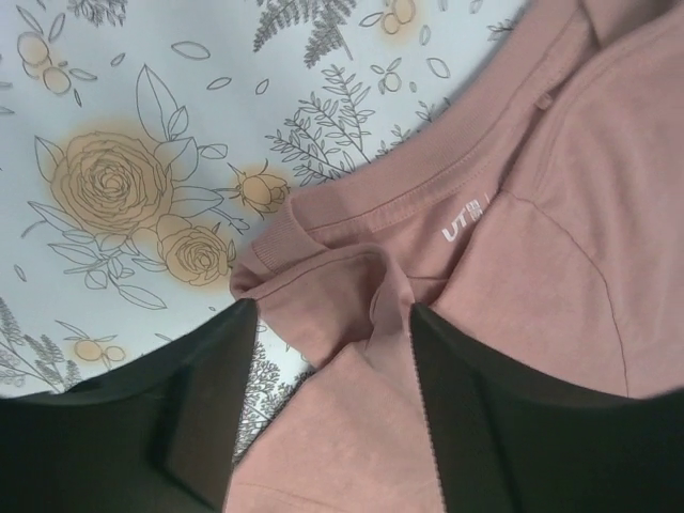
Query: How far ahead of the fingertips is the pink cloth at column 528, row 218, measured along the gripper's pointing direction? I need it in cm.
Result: 5.7 centimetres.
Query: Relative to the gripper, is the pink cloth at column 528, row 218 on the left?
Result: No.
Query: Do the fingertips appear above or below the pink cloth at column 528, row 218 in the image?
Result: Below.
